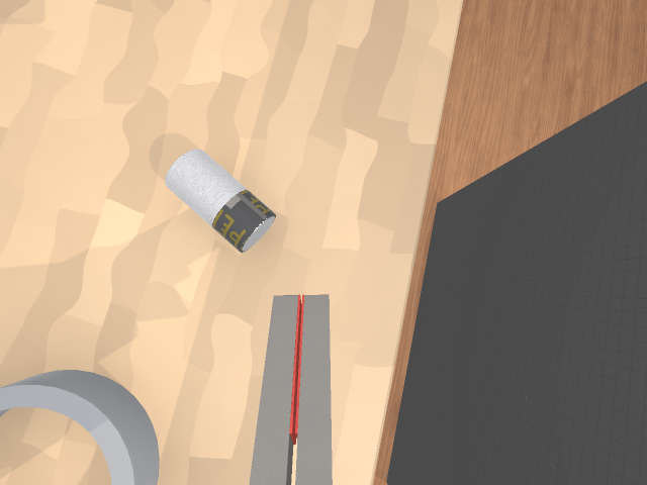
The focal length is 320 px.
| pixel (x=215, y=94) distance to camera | 18.3 centimeters |
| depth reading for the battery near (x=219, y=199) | 14.9 centimeters |
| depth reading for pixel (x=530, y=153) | 68.4 centimeters |
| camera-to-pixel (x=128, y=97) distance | 17.8 centimeters |
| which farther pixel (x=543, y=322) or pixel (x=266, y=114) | pixel (x=543, y=322) |
